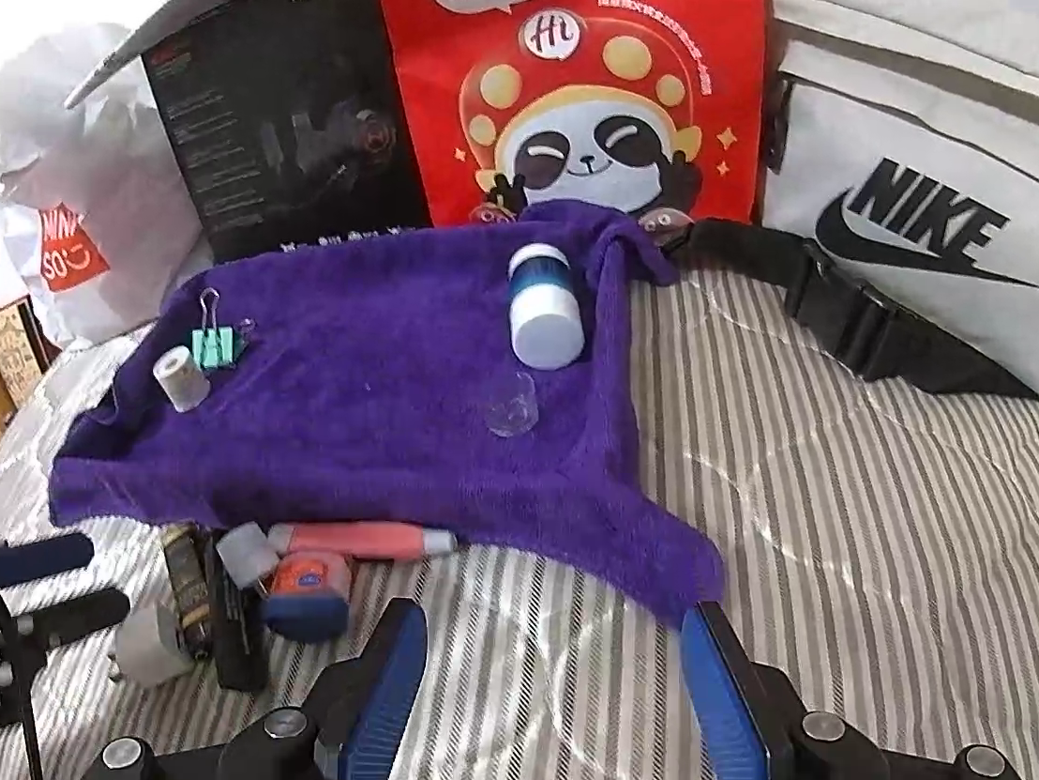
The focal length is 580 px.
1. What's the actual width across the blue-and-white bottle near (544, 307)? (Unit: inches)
1.4 inches.
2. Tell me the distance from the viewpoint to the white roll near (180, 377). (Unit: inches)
12.0 inches.
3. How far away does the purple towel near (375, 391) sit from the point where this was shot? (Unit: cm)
30.2 centimeters.
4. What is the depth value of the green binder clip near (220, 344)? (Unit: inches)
13.3 inches.
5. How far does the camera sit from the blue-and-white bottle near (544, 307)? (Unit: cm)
27.3 centimeters.
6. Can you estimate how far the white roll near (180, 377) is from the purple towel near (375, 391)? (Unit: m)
0.138 meters.
